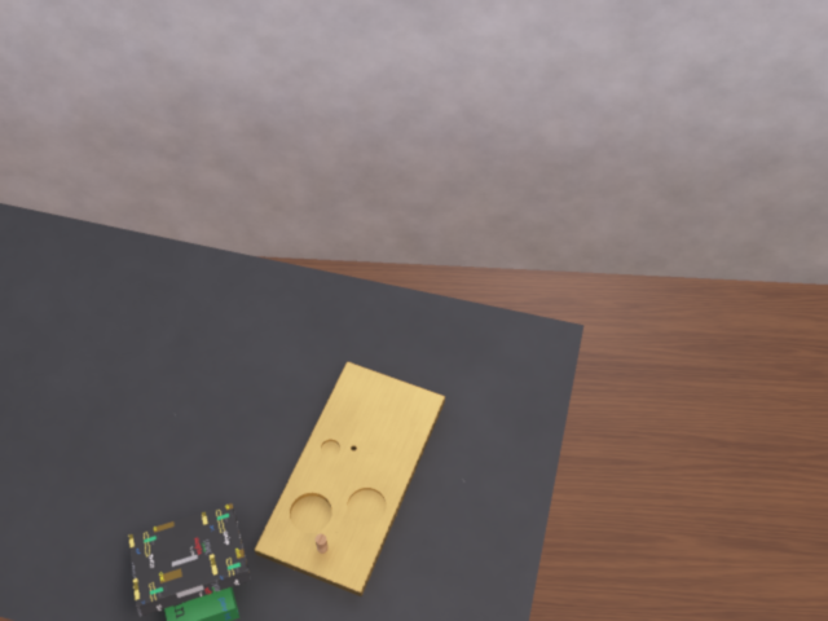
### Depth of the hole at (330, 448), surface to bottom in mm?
3

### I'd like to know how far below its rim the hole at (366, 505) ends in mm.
4

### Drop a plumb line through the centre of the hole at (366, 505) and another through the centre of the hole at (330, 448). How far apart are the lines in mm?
56

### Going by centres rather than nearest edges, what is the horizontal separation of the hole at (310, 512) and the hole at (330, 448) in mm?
54

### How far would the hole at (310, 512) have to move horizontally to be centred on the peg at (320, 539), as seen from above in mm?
30

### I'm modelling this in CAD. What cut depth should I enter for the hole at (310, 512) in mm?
7

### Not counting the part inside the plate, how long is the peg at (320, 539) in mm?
19

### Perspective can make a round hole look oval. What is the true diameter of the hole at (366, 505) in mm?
30

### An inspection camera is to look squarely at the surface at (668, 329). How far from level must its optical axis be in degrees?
90

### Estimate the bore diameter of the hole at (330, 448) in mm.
15

